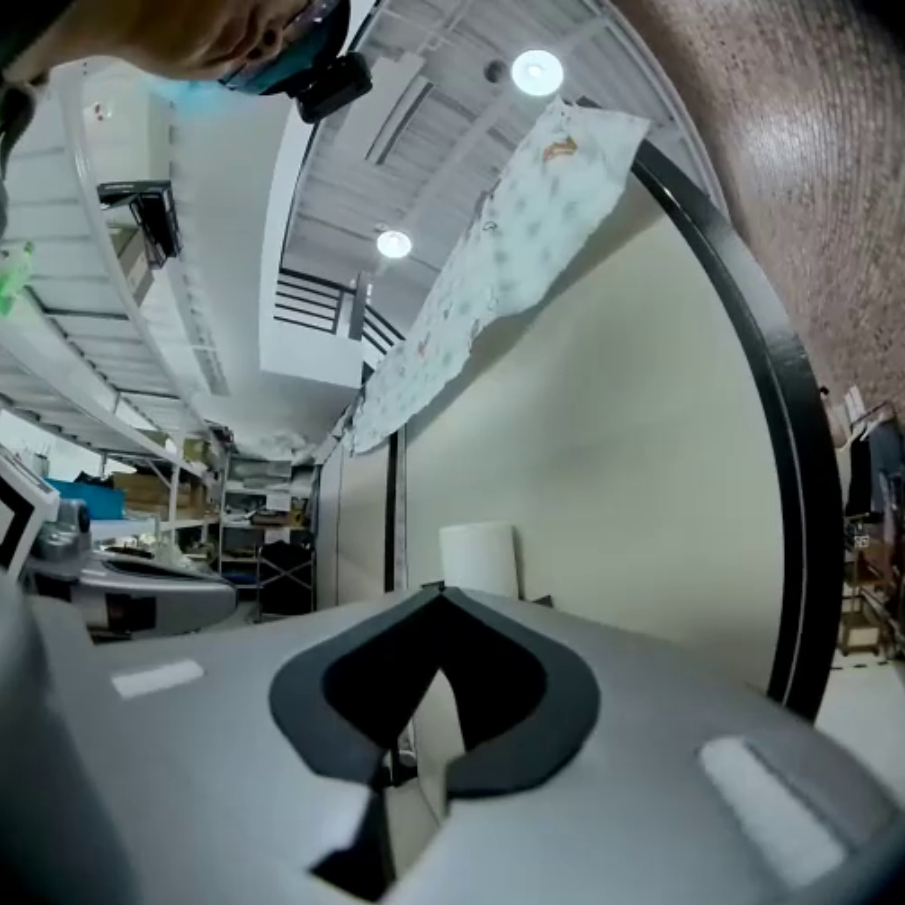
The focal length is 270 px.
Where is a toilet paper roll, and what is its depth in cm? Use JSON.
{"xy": [479, 558], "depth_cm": 30.6}
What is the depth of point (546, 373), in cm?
32.6
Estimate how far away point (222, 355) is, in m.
2.06
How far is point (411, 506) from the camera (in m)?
0.83
